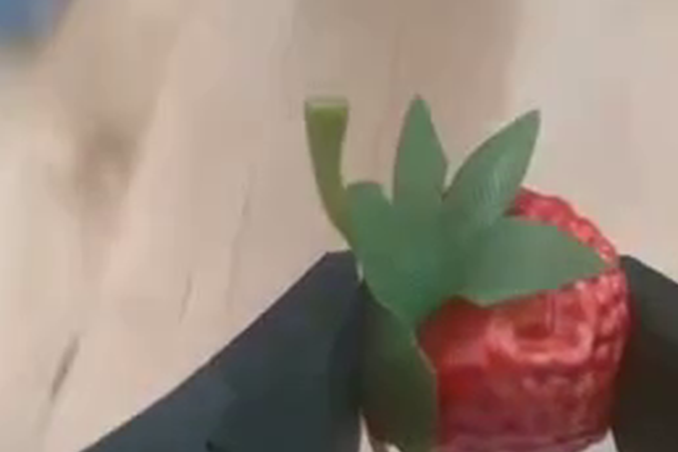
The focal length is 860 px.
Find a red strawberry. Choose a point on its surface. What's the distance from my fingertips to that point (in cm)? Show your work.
Where the fingertips would meet: at (470, 316), depth ≈ 10.9 cm
Red strawberry: at (497, 329), depth ≈ 9.0 cm
Forward = object depth - fingertip depth = 9.0 - 10.9 = -1.9 cm
Right of the fingertips ≈ 0.1 cm
Down from the fingertips ≈ -0.2 cm
Straight-line distance = sqrt(forward^2 + right^2 + down^2) = sqrt((-1.9)^2 + 0.1^2 + (-0.2)^2) = 1.9 cm
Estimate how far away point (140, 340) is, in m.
0.31
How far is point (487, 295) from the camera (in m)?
0.09
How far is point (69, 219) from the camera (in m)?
0.33
